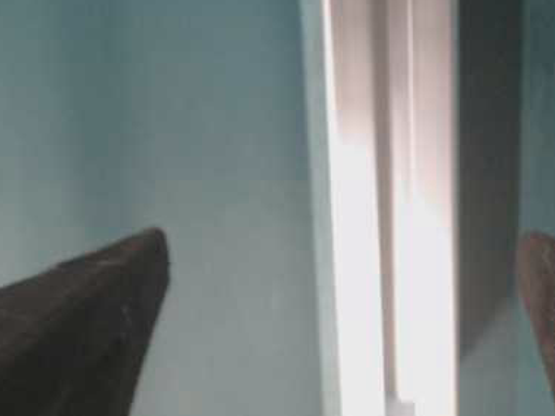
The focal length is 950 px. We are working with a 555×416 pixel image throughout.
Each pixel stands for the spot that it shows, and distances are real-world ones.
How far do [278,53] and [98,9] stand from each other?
0.168 feet

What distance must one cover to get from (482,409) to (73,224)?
13.6 cm

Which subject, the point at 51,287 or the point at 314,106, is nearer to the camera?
the point at 51,287

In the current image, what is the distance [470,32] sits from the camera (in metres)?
0.251

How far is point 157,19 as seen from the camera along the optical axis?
0.858 ft

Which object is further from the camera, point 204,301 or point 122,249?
point 204,301

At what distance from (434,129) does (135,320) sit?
0.351ft

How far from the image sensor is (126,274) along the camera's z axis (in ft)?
0.445

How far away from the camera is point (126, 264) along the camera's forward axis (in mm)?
136

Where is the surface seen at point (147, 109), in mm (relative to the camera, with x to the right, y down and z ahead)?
(-36, -28, 270)

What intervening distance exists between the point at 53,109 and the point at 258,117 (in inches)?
2.35

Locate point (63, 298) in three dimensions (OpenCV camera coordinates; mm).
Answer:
(-26, 11, 118)

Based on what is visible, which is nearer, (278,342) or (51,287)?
(51,287)

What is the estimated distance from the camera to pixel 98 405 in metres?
0.130

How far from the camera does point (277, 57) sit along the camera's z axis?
0.260 meters

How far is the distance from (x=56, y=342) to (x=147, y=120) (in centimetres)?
16.6

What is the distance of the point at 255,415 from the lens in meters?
0.303

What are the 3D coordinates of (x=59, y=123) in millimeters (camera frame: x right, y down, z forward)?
(-62, -24, 278)

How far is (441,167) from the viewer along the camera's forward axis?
0.745 feet

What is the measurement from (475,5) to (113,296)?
154mm

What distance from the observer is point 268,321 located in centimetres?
28.9
